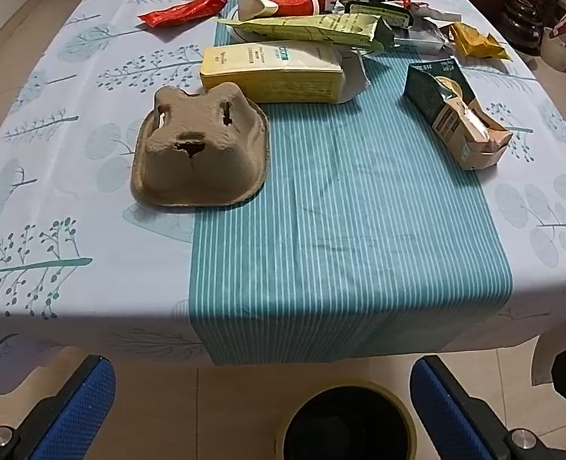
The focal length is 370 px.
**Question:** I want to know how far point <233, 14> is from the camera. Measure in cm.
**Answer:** 41.1 centimeters

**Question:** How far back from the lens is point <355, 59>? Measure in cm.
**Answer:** 29.5 centimeters

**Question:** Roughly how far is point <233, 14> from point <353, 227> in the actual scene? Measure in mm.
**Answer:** 331 millimeters

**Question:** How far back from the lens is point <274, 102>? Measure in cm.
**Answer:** 31.2 centimeters

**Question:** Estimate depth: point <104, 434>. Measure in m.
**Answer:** 0.717 meters

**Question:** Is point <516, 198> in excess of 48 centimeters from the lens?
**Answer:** No

